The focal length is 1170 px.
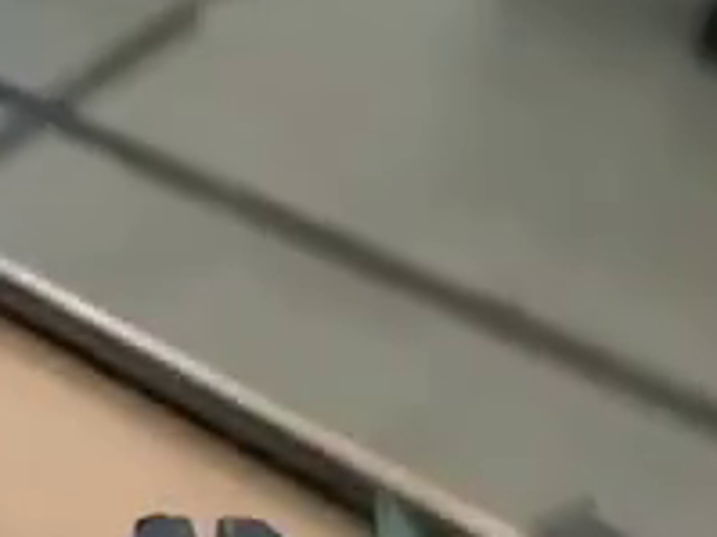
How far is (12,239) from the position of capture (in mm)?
2054

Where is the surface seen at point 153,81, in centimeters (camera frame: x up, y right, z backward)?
(39.5, -43.7, -249.7)

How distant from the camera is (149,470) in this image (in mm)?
609

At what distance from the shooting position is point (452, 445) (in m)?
1.842

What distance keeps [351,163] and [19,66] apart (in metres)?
0.744

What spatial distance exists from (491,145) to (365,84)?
1.015 feet

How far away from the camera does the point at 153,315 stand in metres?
1.958

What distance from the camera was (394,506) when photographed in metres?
0.590

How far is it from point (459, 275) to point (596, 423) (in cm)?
37.3

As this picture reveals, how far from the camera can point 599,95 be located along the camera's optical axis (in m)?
2.664

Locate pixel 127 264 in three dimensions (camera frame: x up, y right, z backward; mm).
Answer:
(8, -406, -2046)

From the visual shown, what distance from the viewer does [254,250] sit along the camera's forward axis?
6.956 feet

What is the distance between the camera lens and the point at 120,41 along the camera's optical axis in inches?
102.16

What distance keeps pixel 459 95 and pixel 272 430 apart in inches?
80.02

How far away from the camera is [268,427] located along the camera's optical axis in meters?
0.621

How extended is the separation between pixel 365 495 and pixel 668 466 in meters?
1.367

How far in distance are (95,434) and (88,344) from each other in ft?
0.189

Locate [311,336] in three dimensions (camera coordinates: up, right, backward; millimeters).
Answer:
(-114, -83, -1978)
